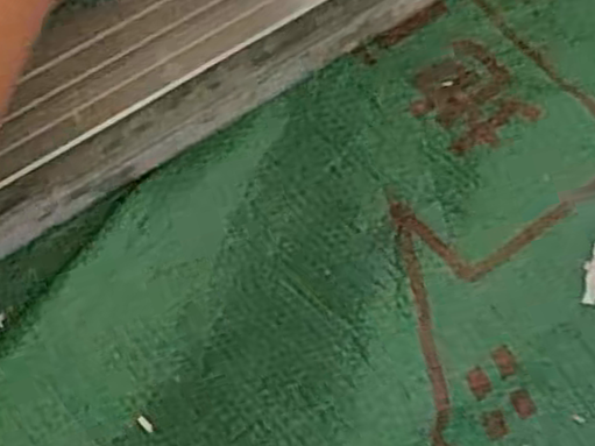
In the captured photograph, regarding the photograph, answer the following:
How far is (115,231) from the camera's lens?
0.403m

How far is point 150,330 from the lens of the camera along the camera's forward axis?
393 millimetres

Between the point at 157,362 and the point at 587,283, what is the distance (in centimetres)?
20.9

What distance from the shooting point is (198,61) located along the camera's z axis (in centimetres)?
38.1

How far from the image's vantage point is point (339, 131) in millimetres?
446

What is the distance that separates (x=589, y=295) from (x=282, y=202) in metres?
0.154

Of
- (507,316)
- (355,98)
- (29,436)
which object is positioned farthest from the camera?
(355,98)

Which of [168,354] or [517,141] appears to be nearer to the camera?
[168,354]

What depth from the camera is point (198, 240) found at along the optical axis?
416 mm

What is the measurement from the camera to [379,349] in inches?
15.02

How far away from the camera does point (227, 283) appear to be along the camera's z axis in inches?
16.07

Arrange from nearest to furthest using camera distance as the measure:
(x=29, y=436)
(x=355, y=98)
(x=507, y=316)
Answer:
(x=29, y=436) < (x=507, y=316) < (x=355, y=98)

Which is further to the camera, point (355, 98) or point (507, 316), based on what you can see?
point (355, 98)

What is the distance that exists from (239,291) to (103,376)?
75 mm

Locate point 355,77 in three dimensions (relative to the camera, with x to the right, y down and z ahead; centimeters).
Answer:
(3.0, -7.6, 46.1)

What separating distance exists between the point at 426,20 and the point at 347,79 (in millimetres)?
62

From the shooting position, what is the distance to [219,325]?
0.397m

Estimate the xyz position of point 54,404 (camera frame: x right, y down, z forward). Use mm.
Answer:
(-109, 81, 375)

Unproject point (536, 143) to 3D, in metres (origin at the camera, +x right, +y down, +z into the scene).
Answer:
(0.118, -0.039, 0.445)

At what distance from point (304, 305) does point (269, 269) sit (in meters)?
0.027

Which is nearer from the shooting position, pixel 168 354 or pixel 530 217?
pixel 168 354

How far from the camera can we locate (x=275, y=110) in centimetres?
44.6

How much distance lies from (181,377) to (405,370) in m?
0.100
